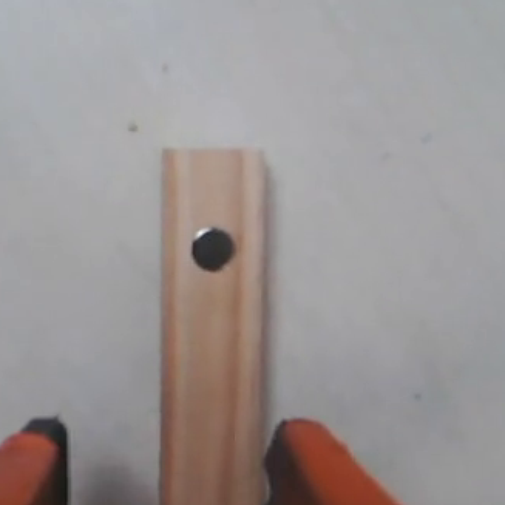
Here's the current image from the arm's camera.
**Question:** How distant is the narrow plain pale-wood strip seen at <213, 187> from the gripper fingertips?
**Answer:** roughly 46 mm

